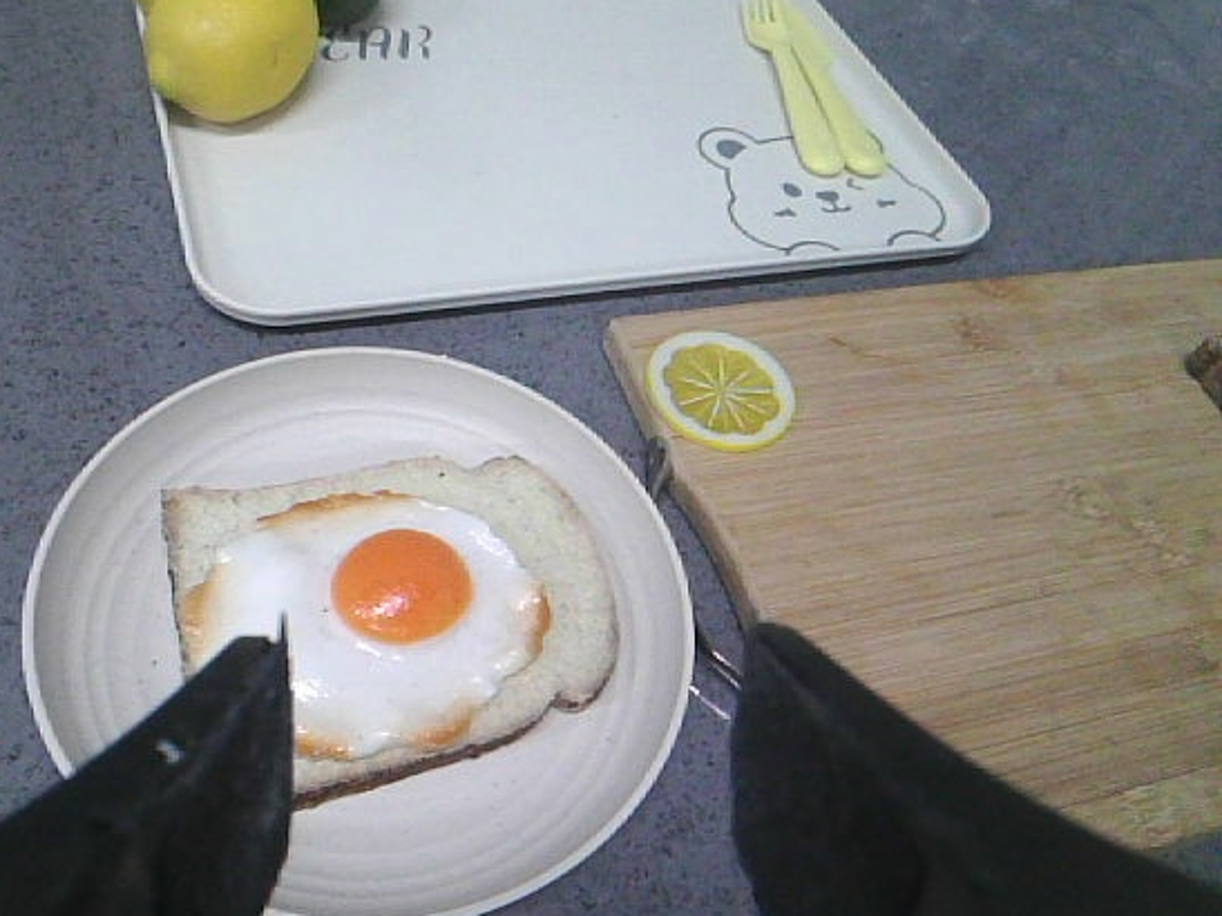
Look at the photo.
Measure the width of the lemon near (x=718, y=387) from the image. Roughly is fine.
Looks like 6 centimetres.
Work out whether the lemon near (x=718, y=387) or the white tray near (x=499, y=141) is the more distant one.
I think the white tray.
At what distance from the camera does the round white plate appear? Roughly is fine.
Somewhere near 31 centimetres.
